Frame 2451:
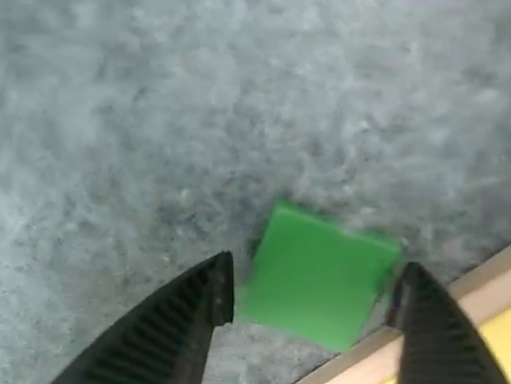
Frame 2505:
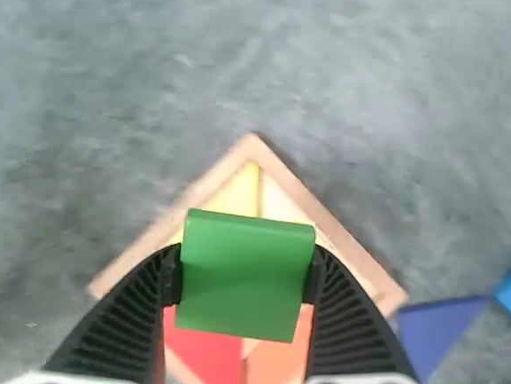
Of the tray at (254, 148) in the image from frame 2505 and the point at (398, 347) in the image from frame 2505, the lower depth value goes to the point at (398, 347) in the image from frame 2505.
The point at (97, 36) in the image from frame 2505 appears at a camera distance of 20.6 cm.
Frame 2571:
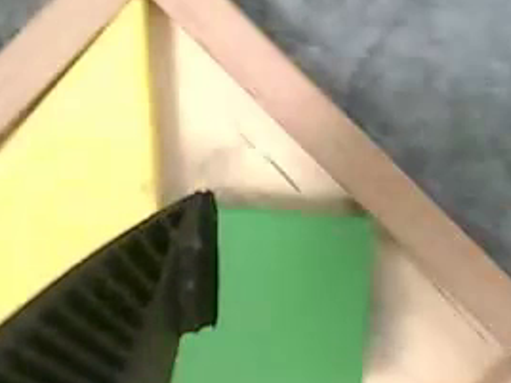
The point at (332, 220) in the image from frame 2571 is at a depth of 15.9 cm.
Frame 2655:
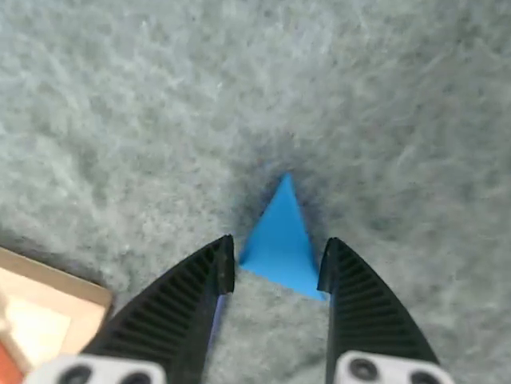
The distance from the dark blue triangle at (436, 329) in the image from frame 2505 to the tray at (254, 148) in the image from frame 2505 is 13.5 cm.
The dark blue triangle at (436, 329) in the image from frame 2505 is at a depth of 21.1 cm.
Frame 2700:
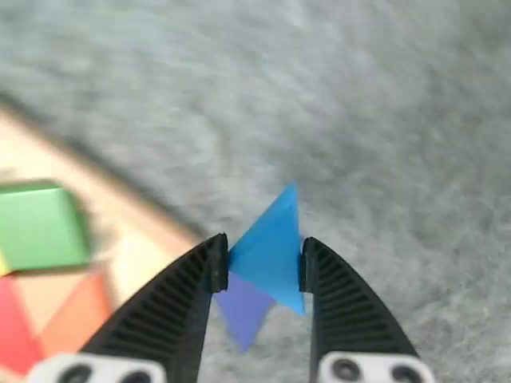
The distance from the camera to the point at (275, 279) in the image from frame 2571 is 16.2 cm.
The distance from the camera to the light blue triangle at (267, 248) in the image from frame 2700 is 12.0 cm.
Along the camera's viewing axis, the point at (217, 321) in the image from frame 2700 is 17.9 cm out.
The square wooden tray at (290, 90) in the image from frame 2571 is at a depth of 15.7 cm.
